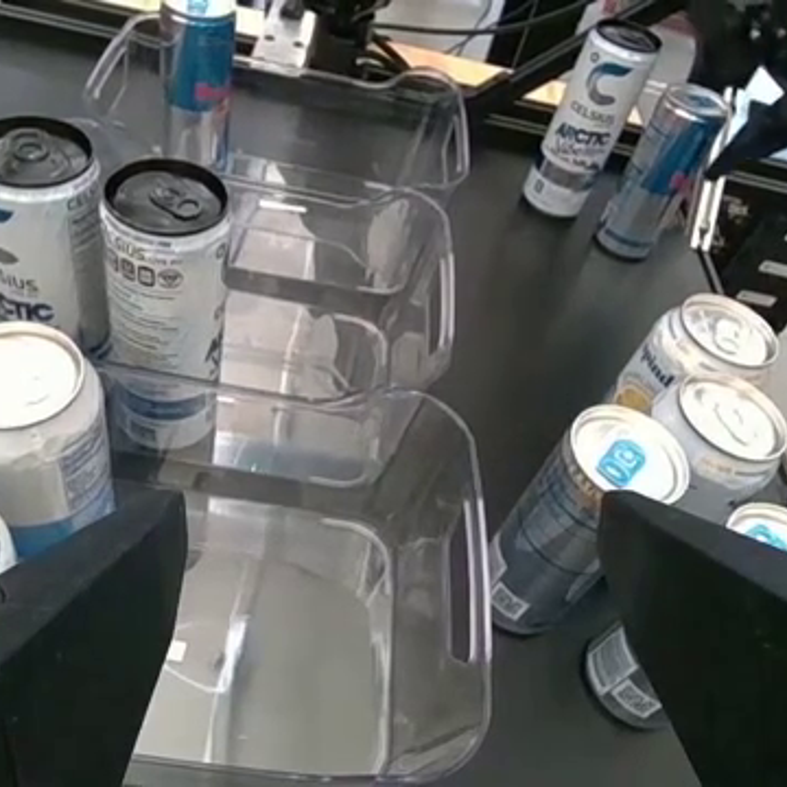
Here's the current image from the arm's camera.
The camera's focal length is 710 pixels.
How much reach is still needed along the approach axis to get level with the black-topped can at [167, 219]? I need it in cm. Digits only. 21
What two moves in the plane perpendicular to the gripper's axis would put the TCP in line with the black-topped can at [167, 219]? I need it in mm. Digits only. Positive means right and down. (-84, -25)
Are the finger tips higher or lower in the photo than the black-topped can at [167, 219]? lower
